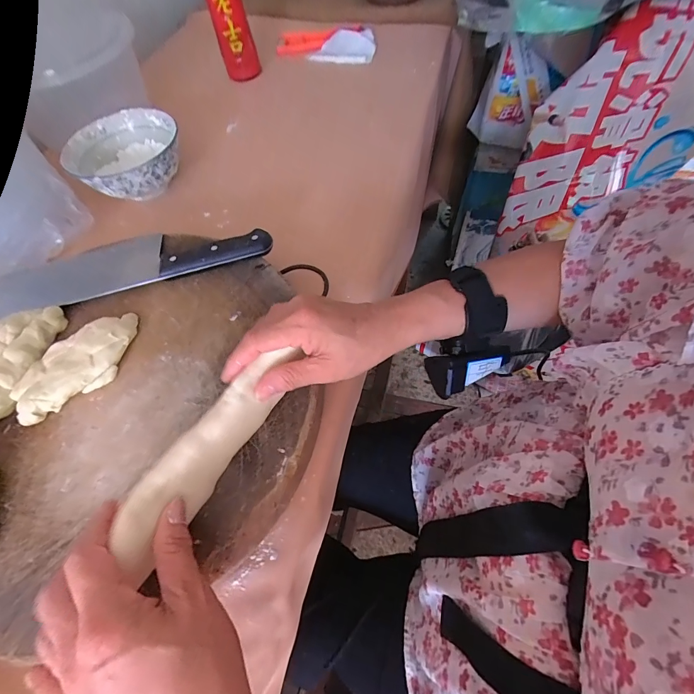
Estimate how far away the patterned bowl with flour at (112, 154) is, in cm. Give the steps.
Opposite edges: (60, 155), (178, 155)
Physical span: about 16.2 cm
Span in the image = 178 - 60 = 118 px
Focal length: about 350 px
Distance from the camera = focal length * physical span / span in the image = 350 * 16.2 / 118 = 48.1 cm
